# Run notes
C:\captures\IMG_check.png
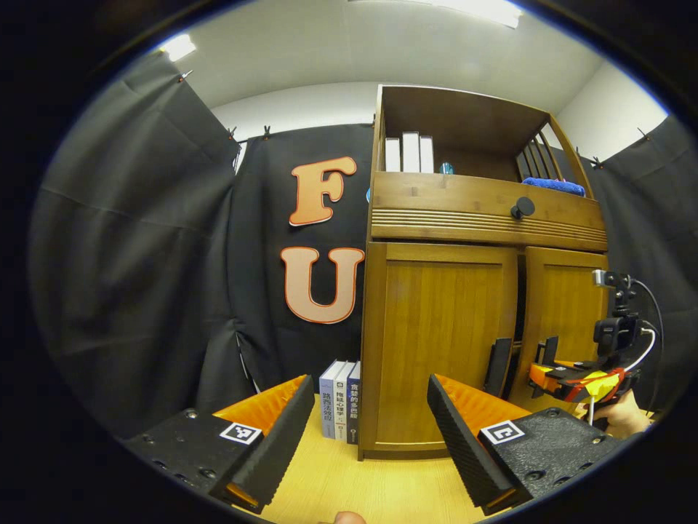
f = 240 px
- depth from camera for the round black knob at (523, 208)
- Roughly 31.0 cm
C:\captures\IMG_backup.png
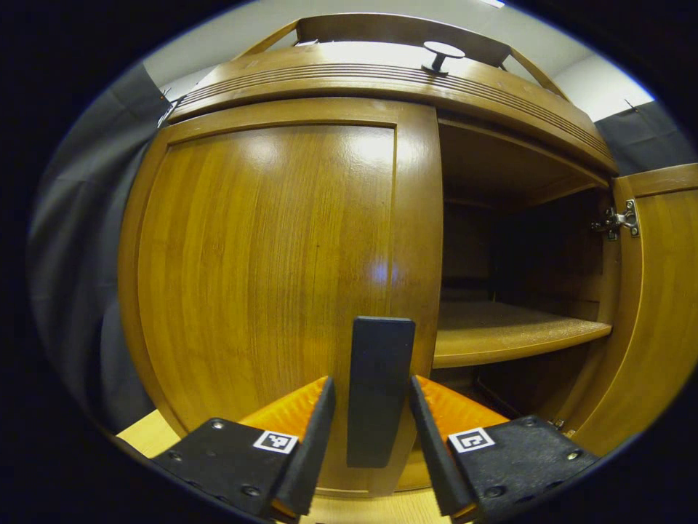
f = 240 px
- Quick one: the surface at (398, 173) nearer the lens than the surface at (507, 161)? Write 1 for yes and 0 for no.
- 1
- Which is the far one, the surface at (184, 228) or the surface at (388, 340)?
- The surface at (184, 228)
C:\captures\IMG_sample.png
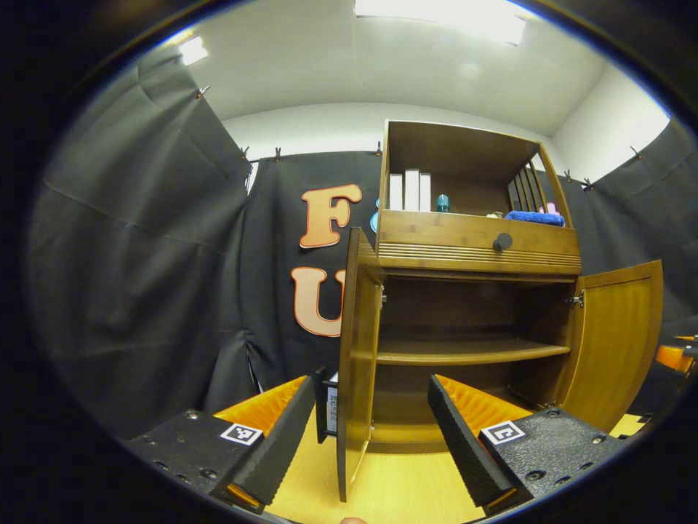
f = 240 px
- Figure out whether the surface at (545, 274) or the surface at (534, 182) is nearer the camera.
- The surface at (545, 274)
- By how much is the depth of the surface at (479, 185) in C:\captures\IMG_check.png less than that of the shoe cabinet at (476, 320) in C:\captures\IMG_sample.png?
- 34.9 cm
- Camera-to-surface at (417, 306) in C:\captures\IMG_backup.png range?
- Roughly 13.4 cm
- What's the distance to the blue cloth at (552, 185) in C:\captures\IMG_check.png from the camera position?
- Roughly 35.4 cm
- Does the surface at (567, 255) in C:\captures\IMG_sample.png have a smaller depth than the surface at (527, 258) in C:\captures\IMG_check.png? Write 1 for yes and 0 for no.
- 0
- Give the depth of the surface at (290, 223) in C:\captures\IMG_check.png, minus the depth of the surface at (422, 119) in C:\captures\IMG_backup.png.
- 73.8 cm
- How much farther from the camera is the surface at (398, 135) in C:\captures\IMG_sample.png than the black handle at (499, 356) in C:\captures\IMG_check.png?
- 41.5 cm
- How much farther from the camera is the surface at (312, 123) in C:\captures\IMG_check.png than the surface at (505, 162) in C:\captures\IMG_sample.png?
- 40.5 cm
